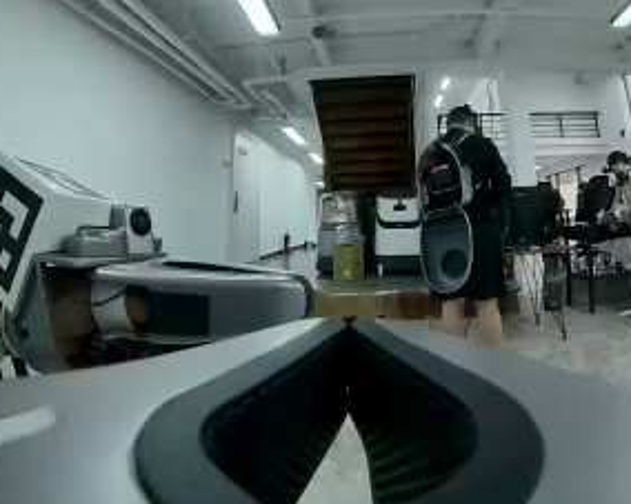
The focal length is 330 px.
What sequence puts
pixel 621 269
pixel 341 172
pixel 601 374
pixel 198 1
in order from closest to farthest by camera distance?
1. pixel 601 374
2. pixel 198 1
3. pixel 621 269
4. pixel 341 172

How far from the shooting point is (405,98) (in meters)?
3.695

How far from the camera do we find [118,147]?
2.601 metres

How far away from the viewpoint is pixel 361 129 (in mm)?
4234

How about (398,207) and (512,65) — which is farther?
(398,207)

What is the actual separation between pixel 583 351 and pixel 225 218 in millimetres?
4223

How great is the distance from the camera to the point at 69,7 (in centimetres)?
175.3

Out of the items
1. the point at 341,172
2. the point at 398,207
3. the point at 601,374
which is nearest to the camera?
the point at 601,374

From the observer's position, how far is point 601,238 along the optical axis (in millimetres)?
2464

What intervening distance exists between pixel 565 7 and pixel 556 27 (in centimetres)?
37.2

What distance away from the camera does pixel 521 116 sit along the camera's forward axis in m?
2.828

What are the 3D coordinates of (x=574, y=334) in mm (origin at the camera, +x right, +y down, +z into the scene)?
(1998, 757, 2263)

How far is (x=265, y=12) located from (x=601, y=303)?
4.015m

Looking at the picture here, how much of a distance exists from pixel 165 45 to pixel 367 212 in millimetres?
3027

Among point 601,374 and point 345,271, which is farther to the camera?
point 345,271

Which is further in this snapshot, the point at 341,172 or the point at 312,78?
the point at 341,172

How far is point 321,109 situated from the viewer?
3.984 metres

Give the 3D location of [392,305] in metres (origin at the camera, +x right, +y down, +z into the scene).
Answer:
(0.726, 0.528, 3.240)

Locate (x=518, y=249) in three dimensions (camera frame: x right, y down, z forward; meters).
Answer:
(1.470, 0.039, 2.216)

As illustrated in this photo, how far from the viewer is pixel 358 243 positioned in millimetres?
3958

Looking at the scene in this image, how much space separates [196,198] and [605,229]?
4306 millimetres

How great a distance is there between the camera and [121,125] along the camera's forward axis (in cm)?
257.9

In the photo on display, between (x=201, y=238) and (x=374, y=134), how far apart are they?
2642 millimetres
